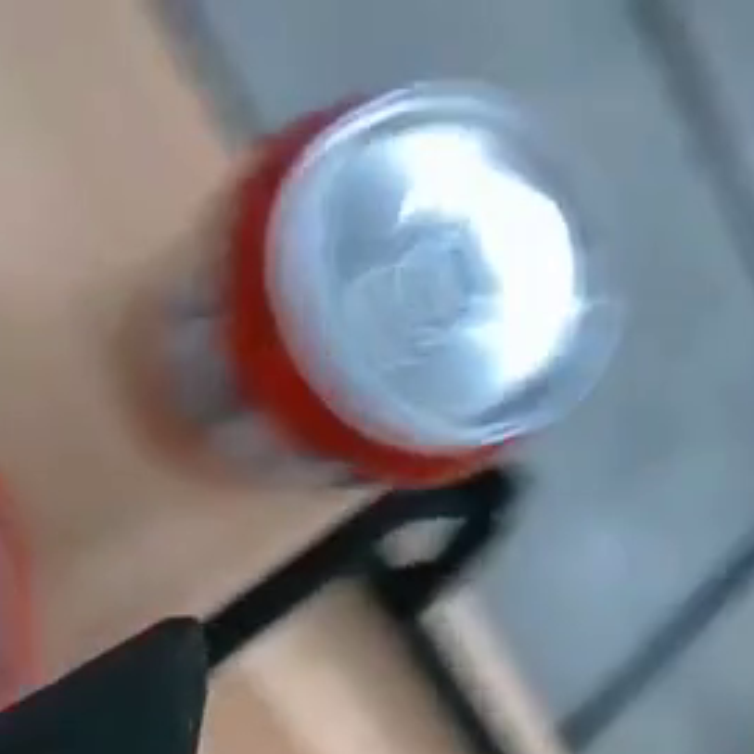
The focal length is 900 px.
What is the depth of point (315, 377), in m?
0.132
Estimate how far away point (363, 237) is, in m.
0.132
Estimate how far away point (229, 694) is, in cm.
39.2
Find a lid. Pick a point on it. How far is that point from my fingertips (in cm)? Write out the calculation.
Where the fingertips would meet: pixel (519, 653), depth: about 10.9 cm
Lid: pixel (443, 304), depth: about 13.7 cm
Forward = object depth - fingertip depth = 13.7 - 10.9 = 2.8 cm
Right of the fingertips: about -0.9 cm
Down from the fingertips: about -4.8 cm
Total distance = sqrt(forward^2 + right^2 + down^2) = sqrt(2.8^2 + (-0.9)^2 + (-4.8)^2) = 5.6 cm
